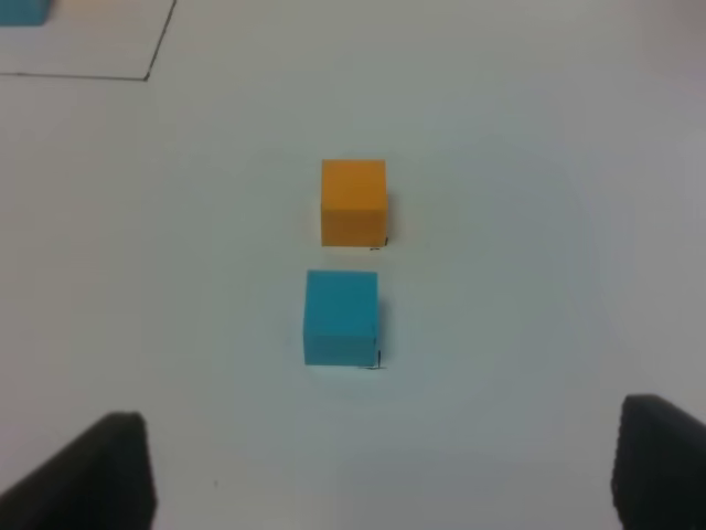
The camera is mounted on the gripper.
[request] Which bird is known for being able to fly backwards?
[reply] The hummingbird is known for being able to fly backwards.
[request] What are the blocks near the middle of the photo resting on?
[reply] They are resting on a pale, flat surface.
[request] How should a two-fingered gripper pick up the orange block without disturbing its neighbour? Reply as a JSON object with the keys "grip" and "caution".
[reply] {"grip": "close the fingers on its left and right sides, then lift straight up", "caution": "avoid bumping the nearby block"}
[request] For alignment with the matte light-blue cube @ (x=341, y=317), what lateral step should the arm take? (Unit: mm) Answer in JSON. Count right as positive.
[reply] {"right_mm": -3}
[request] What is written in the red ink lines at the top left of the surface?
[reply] The lines there are black rather than red, and they form a corner with no writing visible.
